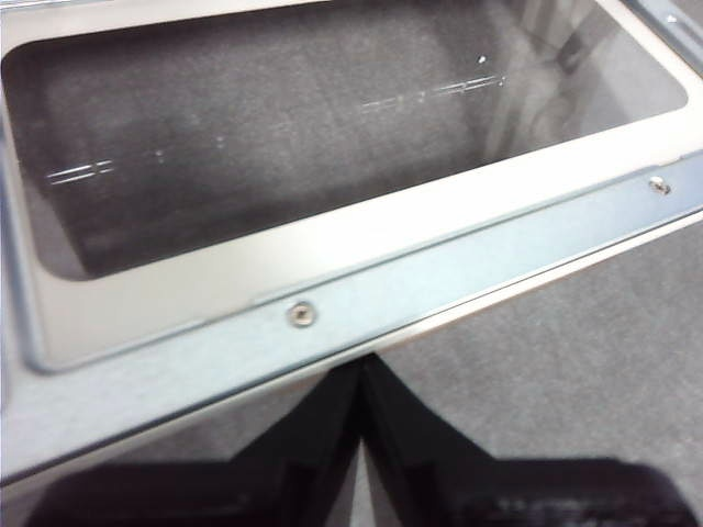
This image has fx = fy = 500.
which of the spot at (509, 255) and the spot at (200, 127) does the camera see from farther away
spot at (200, 127)
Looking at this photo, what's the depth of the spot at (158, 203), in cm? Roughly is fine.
19
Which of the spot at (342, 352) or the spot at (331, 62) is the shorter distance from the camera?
spot at (342, 352)
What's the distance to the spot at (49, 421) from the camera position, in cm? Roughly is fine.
10
